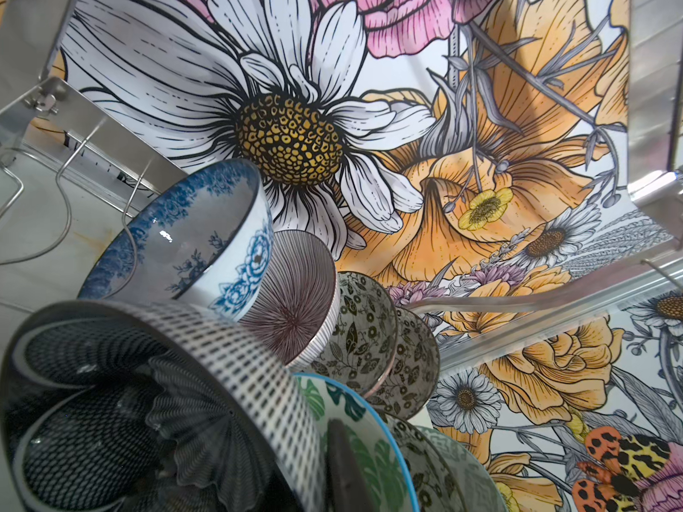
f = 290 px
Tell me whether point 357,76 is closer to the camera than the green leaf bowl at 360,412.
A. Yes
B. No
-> B.
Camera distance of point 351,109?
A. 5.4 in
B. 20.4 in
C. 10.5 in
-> C.
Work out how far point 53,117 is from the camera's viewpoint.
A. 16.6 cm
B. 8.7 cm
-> A.
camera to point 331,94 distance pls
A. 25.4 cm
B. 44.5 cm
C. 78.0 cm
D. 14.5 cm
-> A.
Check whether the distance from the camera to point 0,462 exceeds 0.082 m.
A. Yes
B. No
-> A.
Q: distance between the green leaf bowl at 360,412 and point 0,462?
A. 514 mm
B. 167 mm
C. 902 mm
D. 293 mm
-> B.
